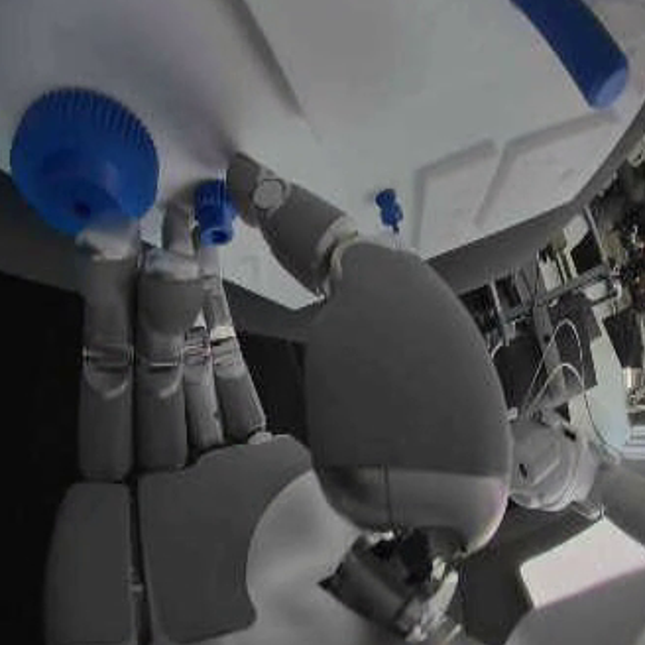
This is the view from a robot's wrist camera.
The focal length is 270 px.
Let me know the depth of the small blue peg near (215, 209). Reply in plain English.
The depth is 10.4 centimeters.
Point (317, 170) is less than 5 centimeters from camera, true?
No.
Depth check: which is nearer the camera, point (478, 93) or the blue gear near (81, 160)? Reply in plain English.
The blue gear near (81, 160) is closer.
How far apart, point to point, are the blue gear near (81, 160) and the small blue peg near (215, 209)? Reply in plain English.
About 5.8 centimeters.
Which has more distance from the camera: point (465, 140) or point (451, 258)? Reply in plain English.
Point (451, 258), it's more distant.
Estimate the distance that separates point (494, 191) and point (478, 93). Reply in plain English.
Somewhere around 9.6 centimeters.
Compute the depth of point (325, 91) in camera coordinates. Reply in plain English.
I'd say 7.7 centimeters.
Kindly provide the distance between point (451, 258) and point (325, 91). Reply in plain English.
About 31.3 centimeters.
